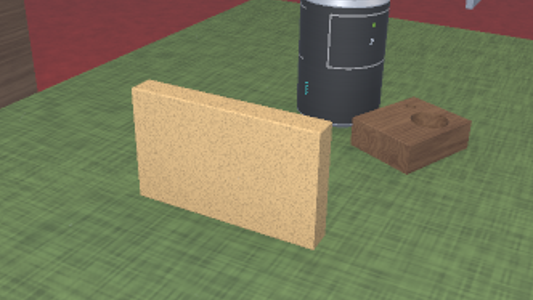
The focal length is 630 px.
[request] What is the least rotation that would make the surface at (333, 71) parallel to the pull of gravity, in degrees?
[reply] 0°.
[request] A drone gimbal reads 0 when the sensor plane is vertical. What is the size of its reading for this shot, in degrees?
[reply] 28°.
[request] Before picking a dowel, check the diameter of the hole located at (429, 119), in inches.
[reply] 1.2 in.
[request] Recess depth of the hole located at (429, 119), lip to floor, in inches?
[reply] 0.5 in.
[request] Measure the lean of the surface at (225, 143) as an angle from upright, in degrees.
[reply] 0°.
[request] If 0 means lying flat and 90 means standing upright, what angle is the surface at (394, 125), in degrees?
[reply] 1°.
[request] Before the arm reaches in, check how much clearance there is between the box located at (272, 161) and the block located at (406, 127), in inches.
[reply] 4.0 in.
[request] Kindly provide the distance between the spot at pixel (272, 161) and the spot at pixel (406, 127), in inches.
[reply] 6.1 in.
